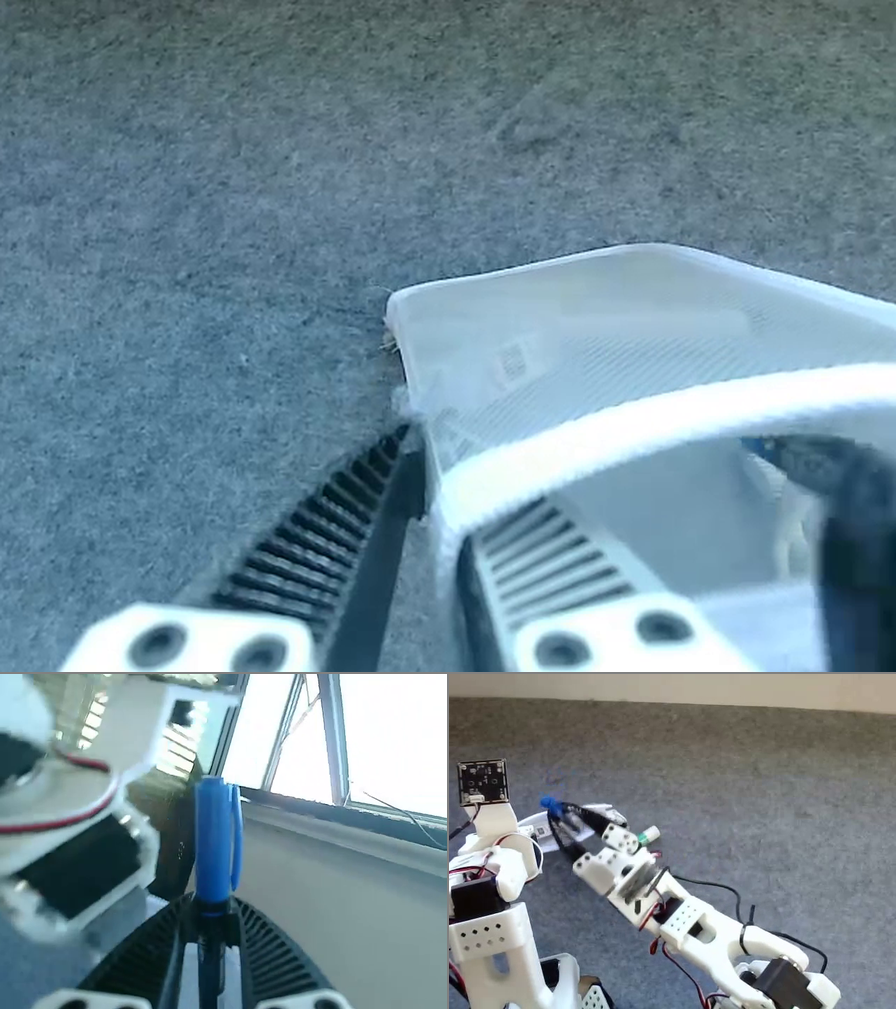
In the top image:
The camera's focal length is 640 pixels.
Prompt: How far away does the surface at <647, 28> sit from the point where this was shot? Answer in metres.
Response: Approx. 0.337 metres.

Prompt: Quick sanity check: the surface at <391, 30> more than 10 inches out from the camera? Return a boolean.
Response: True

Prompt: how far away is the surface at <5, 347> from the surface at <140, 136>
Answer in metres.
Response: Approx. 0.134 metres.

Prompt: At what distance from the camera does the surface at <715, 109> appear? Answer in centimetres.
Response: Approx. 31.6 centimetres.

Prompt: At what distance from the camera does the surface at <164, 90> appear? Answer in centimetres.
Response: Approx. 37.0 centimetres.

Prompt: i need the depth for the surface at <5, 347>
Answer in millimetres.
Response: Approx. 328 millimetres.

